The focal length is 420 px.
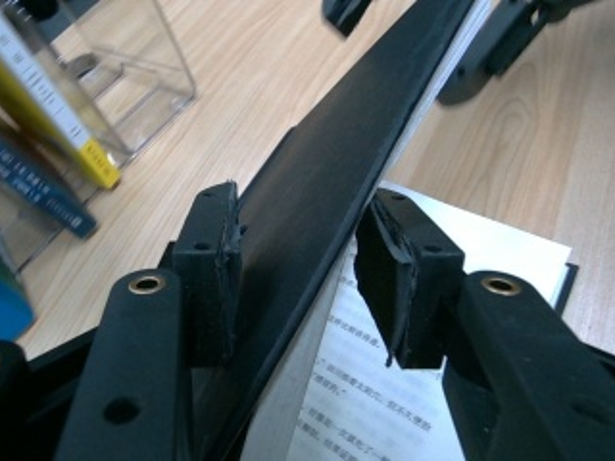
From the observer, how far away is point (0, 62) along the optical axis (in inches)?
8.01

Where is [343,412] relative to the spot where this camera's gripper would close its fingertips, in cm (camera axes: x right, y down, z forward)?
(1.5, 7.8, 7.3)

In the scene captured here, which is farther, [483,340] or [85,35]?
[85,35]

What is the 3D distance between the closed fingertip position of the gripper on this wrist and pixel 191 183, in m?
0.193

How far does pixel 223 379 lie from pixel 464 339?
46mm

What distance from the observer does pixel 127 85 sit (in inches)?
14.47

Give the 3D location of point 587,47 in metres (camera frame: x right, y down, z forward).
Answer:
(0.187, -0.123, 0.294)

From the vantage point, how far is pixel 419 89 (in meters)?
0.089

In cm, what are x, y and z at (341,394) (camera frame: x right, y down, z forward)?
(1.5, 7.4, 18.9)

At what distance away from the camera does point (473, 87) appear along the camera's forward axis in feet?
0.546

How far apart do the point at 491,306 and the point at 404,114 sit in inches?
1.63

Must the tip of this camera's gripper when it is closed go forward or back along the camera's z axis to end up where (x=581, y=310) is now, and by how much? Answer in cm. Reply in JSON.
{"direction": "forward", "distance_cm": 8.5}

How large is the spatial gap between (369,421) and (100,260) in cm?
18.8

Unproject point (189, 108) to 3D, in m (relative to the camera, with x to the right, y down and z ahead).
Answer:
(-0.097, -0.099, 0.332)

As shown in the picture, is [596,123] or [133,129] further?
[133,129]

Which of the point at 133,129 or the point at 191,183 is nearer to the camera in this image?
the point at 191,183

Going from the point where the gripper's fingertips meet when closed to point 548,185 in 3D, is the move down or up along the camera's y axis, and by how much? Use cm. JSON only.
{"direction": "up", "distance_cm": 2.7}

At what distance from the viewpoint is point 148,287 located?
0.240 ft

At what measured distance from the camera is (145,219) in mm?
272

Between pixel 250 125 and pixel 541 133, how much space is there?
0.616 feet

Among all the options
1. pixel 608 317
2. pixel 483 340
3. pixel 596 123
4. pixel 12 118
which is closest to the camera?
pixel 483 340

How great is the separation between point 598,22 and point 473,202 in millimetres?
184

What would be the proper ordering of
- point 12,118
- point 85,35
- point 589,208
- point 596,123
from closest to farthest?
point 589,208, point 596,123, point 12,118, point 85,35

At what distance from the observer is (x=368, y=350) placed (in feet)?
0.645

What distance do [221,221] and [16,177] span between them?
192mm

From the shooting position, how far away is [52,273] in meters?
0.259

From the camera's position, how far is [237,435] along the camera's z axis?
0.071m
